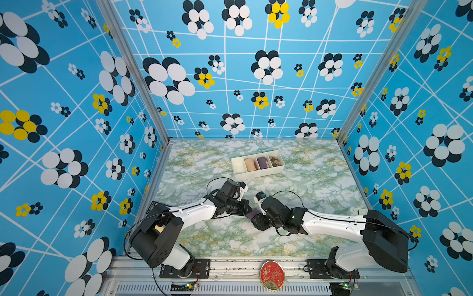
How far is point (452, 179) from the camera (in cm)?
60.3
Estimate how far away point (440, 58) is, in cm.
63.3
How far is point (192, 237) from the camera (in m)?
0.84
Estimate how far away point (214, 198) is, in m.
0.67
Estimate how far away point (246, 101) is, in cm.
105.7
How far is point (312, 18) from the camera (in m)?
0.75
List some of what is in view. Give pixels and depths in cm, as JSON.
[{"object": "brown patterned rolled sock", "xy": [275, 162], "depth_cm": 103.9}, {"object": "white divided organizer tray", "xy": [246, 166], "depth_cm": 100.4}, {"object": "purple rolled sock", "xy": [262, 161], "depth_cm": 104.8}, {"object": "pink rolled sock", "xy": [251, 166], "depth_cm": 101.7}, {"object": "red round badge", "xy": [272, 274], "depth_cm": 70.7}]
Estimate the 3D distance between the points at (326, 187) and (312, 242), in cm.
32.1
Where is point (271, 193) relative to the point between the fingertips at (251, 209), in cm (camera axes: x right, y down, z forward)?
11.6, -5.5, 11.2
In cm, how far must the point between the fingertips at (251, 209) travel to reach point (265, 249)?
17.7
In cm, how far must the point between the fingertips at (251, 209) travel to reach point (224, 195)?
22.0
